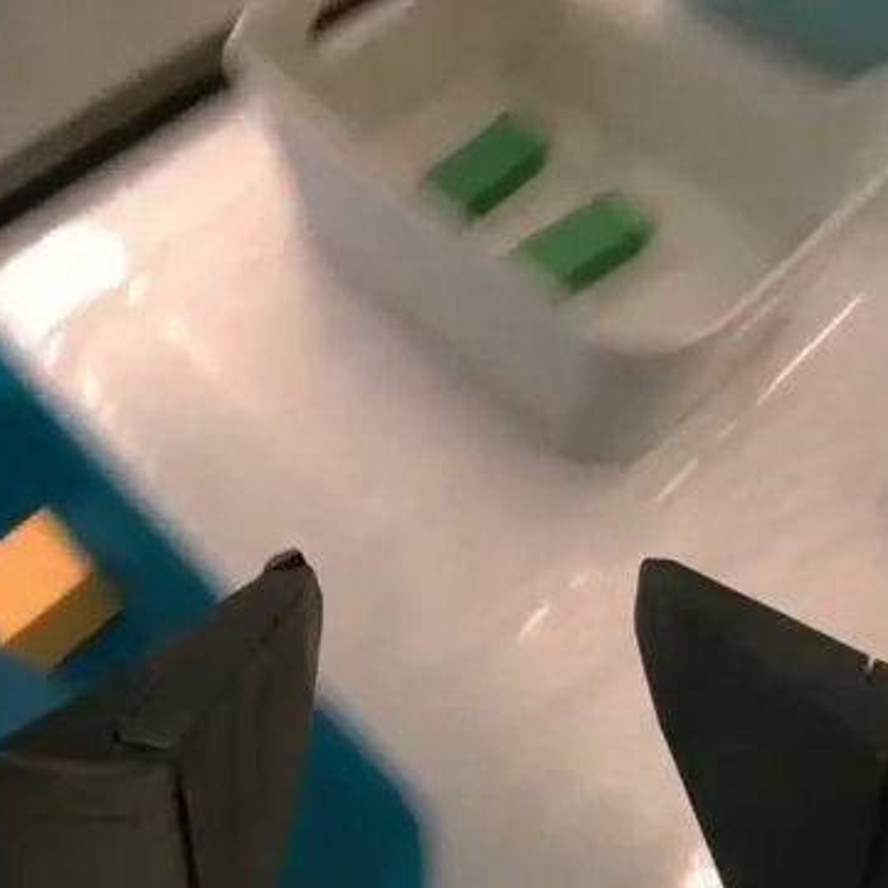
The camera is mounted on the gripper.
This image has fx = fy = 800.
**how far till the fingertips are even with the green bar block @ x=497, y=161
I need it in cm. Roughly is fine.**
27

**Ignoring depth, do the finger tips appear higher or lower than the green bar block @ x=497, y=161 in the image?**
lower

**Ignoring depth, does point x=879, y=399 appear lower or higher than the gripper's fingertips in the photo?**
higher

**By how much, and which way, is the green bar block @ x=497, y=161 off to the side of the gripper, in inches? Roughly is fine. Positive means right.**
1

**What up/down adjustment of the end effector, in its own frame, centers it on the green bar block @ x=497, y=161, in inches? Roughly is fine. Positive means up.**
2

